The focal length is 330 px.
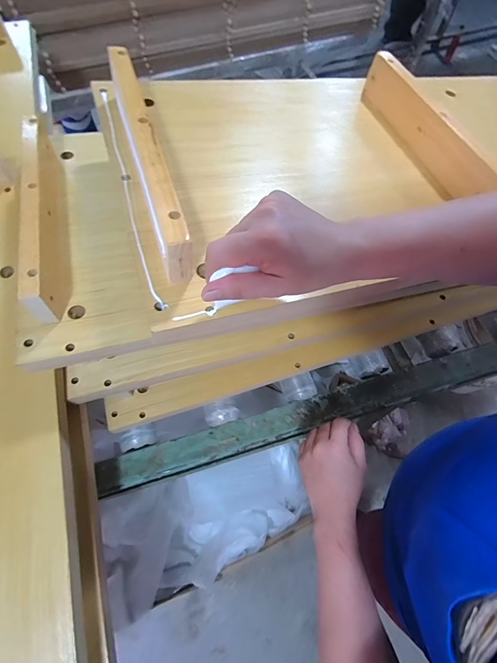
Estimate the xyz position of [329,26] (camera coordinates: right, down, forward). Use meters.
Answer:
(0.271, -1.016, 1.087)

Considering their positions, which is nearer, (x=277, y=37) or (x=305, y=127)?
(x=305, y=127)

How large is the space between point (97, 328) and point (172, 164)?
0.21 metres

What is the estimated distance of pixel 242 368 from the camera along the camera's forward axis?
0.56 m

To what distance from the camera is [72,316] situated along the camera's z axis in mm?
391

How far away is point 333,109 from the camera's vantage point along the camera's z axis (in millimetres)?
497

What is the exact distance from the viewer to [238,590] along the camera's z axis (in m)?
1.03

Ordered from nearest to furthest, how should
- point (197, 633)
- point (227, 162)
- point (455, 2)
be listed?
1. point (227, 162)
2. point (197, 633)
3. point (455, 2)

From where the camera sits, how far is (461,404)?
134.6 cm

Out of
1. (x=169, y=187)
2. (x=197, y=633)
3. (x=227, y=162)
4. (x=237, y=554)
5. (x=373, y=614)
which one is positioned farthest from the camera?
(x=197, y=633)

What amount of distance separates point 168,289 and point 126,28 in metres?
1.03

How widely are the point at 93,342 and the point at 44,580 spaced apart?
0.26m

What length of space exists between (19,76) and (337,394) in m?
0.85

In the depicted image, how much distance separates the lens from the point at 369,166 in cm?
44.1

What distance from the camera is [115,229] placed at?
17.09 inches

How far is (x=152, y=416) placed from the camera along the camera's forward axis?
0.53 m

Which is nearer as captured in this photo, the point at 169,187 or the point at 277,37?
the point at 169,187

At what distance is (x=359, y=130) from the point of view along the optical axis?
1.570 feet

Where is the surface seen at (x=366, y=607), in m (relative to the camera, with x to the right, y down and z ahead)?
(0.119, 0.278, 0.328)

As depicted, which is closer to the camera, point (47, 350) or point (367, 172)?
point (47, 350)

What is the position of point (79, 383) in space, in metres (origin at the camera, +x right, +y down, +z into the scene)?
(-0.229, 0.071, 0.443)

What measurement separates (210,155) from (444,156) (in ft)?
1.01

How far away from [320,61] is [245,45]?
4.723ft
